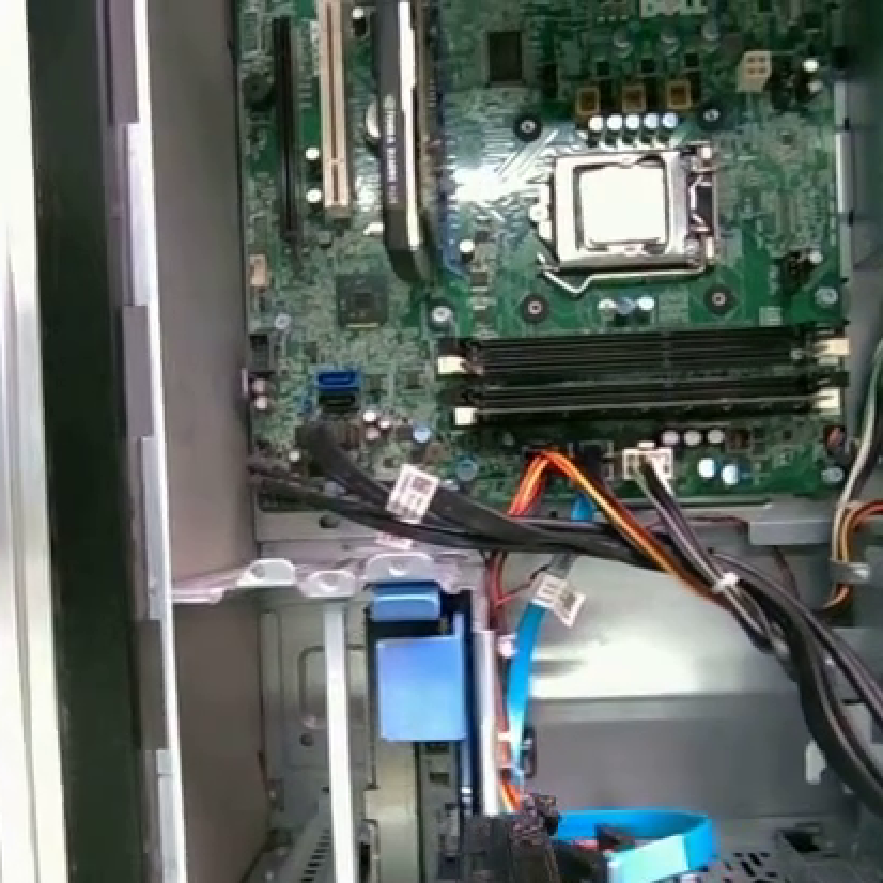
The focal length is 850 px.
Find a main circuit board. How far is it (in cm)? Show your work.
Location: (544, 221)
Endpoints: (249, 250), (839, 250)
Size in pixels = 839 − 249 = 590 px
Physical size ≈ 24.4 cm
Depth = focal length × physical size ÷ size in pixels = 850 × 24.4 ÷ 590 = 35.2 cm
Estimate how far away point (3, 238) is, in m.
0.38
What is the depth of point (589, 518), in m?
0.31
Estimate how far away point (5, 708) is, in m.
0.38
